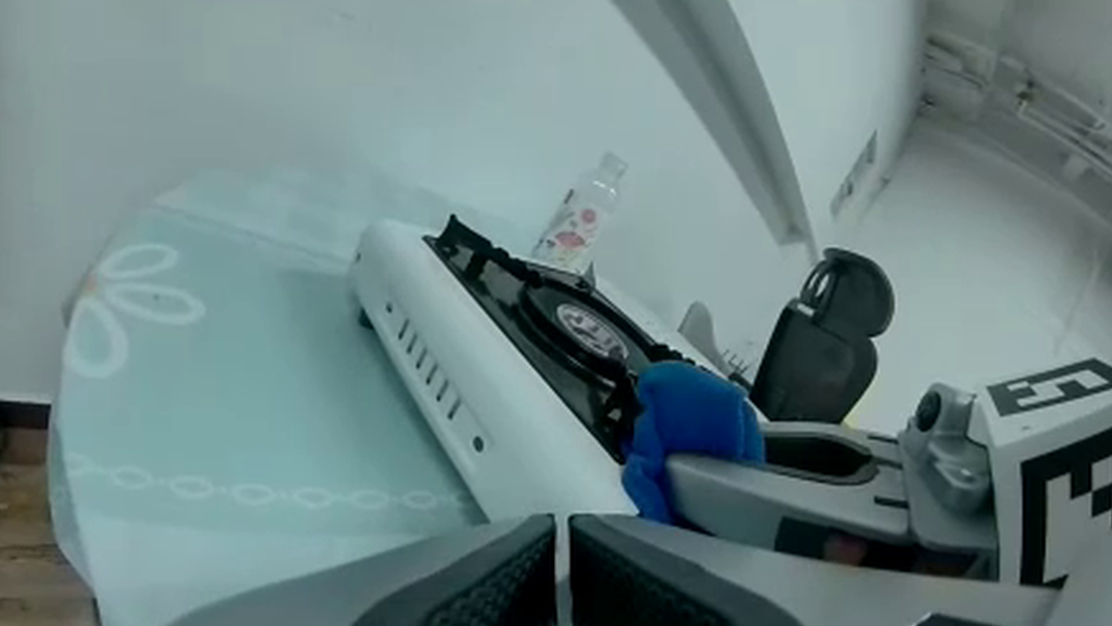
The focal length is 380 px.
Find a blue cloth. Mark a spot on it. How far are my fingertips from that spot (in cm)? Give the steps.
Where the fingertips would meet: pixel (580, 506), depth ~ 11.0 cm
Blue cloth: pixel (696, 412), depth ~ 15.5 cm
Ahead = object depth - fingertip depth = 15.5 - 11.0 = 4.5 cm
Right of the fingertips ~ 5.2 cm
Down from the fingertips ~ -1.8 cm
Total distance = sqrt(ahead**2 + right**2 + down**2) = sqrt(4.5**2 + 5.2**2 + (-1.8)**2) = 7.1 cm
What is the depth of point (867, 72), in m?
1.284
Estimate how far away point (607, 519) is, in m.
0.099
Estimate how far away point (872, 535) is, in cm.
9.6
